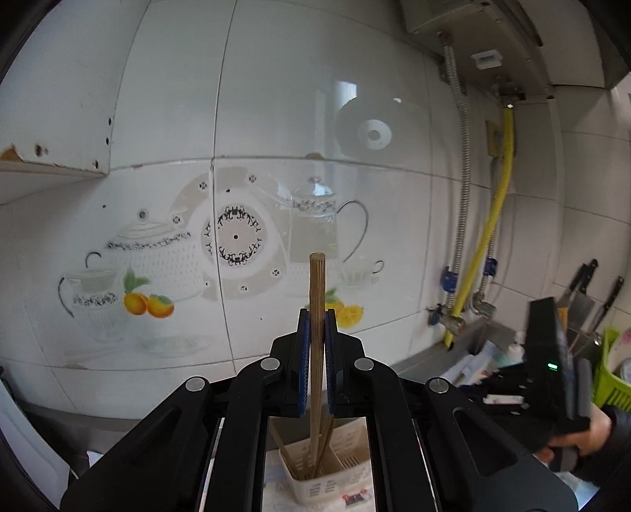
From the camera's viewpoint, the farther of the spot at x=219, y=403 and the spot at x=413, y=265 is the spot at x=413, y=265.
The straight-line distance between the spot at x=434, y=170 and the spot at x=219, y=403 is 422 millimeters.
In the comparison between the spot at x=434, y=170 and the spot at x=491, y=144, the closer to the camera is the spot at x=434, y=170.
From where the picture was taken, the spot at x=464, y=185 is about 335 millimeters away.
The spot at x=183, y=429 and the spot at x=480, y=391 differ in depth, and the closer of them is the spot at x=183, y=429.
